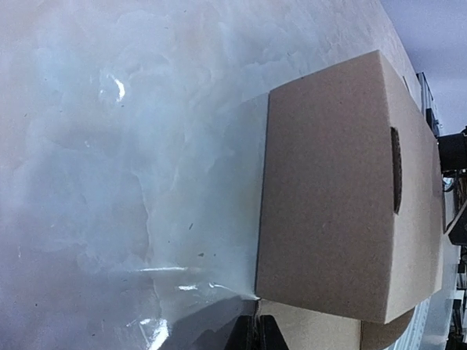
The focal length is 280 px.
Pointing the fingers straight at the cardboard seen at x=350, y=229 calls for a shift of 0.034 meters right and 0.032 meters up.
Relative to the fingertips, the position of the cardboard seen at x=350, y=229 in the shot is higher.
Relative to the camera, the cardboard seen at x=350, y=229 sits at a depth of 0.095 meters.
